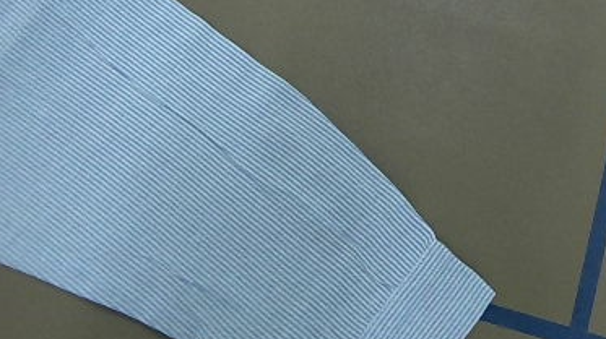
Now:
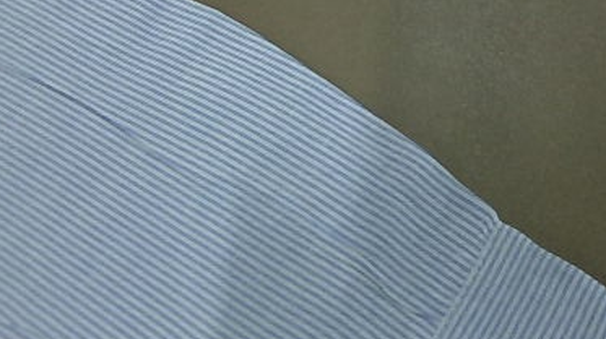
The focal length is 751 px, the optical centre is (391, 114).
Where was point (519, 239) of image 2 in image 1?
[444, 250]
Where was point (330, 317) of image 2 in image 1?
[334, 279]
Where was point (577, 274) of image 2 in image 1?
[472, 275]
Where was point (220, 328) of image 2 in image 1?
[271, 276]
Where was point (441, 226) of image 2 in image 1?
[402, 236]
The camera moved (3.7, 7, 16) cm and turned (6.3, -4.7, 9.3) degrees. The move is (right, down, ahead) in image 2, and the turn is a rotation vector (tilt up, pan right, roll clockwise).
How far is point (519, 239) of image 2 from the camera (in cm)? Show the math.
Same point in image 1: (444, 250)
Lens distortion: small
With the camera's turn undone = (444, 250) rotated by (-6.3, 4.7, -9.3) degrees = (537, 323)
Disparity in y = 323 − 239 = 84 px
Pixels from centre = 323 − 114 = 209 px
Depth = (focal length × move down − pixels from centre × move ahead) / disparity = (751 × 7 − 209 × 16) / 84 = (5257 − 3344) / 84 = 1913 / 84 = 22.8 cm
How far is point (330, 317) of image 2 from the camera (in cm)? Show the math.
Same point in image 1: (334, 279)
Lens distortion: small
With the camera's turn undone = (334, 279) rotated by (-6.3, 4.7, -9.3) degrees = (430, 370)
Disparity in x = 430 − 330 = 100 px
Pixels from centre = 430 − 391 = 39 px
Depth = (focal length × move right − pixels from centre × move ahead) / disparity = (751 × 3.7 − 39 × 16) / 100 = (2778.7 − 624) / 100 = 2154.7 / 100 = 21.5 cm
